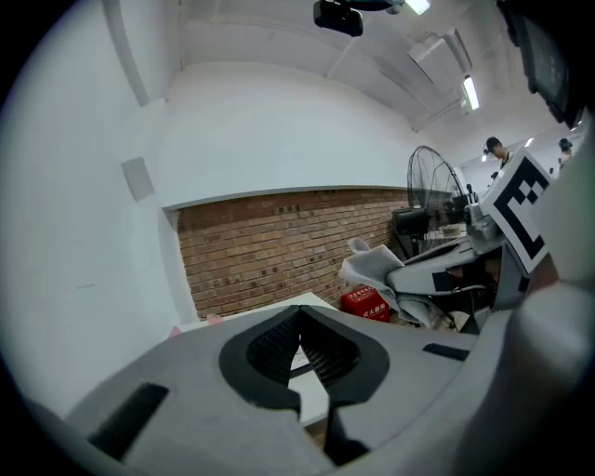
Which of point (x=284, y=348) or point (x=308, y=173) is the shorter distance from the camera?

Point (x=284, y=348)

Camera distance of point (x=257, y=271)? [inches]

About 35.6 inches

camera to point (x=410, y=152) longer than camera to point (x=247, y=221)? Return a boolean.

True

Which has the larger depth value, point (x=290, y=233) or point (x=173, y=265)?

Point (x=290, y=233)

